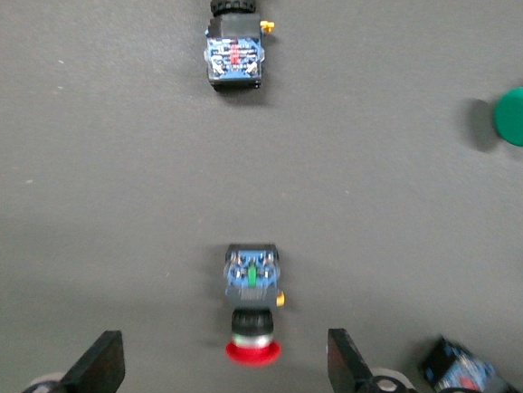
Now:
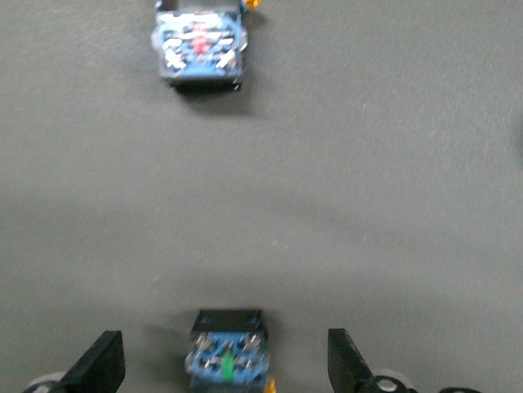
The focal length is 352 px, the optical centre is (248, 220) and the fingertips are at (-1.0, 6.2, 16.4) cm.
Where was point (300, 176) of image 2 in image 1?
[301, 148]
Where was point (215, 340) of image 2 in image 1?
[243, 257]
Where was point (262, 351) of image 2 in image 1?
[276, 266]
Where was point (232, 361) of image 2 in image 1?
[255, 271]
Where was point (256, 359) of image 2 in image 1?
[271, 270]
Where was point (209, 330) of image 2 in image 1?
[238, 249]
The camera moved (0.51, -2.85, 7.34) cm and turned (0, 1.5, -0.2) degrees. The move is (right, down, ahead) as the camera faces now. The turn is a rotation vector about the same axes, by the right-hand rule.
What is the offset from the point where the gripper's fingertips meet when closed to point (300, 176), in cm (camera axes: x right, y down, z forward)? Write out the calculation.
In image 1: (301, 148)
Lens distortion: small
Without the rotation = (301, 148) rotated by (0, -1.5, 0.2) degrees = (292, 148)
Parallax in y = 148 − 176 = -28 px
Pixels from centre = 148 − 220 = -72 px
Depth = (focal length × move down − pixels from centre × move ahead) ÷ parallax = (352 × (-2.85) − (-72) × 7.34) ÷ (-28) = (-1003.2 − (-528.48)) ÷ (-28) = -474.72 ÷ (-28) = 17.0 cm
Right of the camera = (x − centre x) × depth ÷ focal length = (300 − 248) × 17.0 ÷ 352 = 2.5 cm
Down from the camera = (y − centre y) × depth ÷ focal length = (176 − 220) × 17.0 ÷ 352 = -2.1 cm
Offset = (right, down, depth) − fingertips = (2.5, -2.1, 17.0) − (-1.0, 6.2, 16.4) = (3.5, -8.3, 0.6) cm
Between the fingers? no
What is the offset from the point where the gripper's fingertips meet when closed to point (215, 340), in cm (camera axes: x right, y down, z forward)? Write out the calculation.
In image 1: (243, 257)
Lens distortion: small
Without the rotation = (243, 257) rotated by (0, -1.5, 0.2) degrees = (234, 257)
Parallax in y = 257 − 340 = -83 px
Pixels from centre = 257 − 220 = 37 px
Depth = (focal length × move down − pixels from centre × move ahead) ÷ parallax = (352 × (-2.85) − 37 × 7.34) ÷ (-83) = (-1003.2 − 271.58) ÷ (-83) = -1274.78 ÷ (-83) = 15.4 cm
Right of the camera = (x − centre x) × depth ÷ focal length = (215 − 248) × 15.4 ÷ 352 = -1.4 cm
Down from the camera = (y − centre y) × depth ÷ focal length = (340 − 220) × 15.4 ÷ 352 = 5.2 cm
Offset = (right, down, depth) − fingertips = (-1.4, 5.2, 15.4) − (-1.0, 6.2, 16.4) = (-0.4, -1.0, -1.0) cm
Between the fingers? maybe
